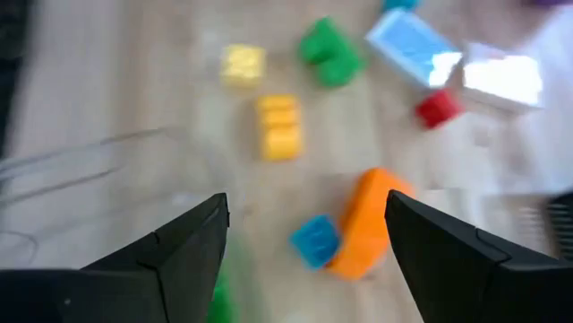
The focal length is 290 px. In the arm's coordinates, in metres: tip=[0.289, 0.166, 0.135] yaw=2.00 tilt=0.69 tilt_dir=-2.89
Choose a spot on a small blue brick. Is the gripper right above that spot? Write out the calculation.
Small blue brick: at (315, 240)
Going straight down, the gripper lands at: (273, 233)
Gap right in the picture ~ 0.031 m
Gap up in the picture ~ -0.007 m
Picture right, in the arm's axes = (cos(yaw), sin(yaw)) = (cos(2.00), sin(2.00)) = (-0.416, 0.909)
Picture up, in the arm's axes = (-sin(yaw), cos(yaw)) = (-0.909, -0.416)
Move = gap right * picture right + gap up * picture up = 0.031 * (-0.416, 0.909) + (-0.007) * (-0.909, -0.416) = (-0.007, 0.031) m
Target = tip + move = (0.289, 0.166) + (-0.007, 0.031) = (0.282, 0.197) m
Length of the move = sqrt((-0.007)**2 + 0.031**2) = 0.032 m
Lined up (within 0.02 m)? 0.032 >= 0.02, so no
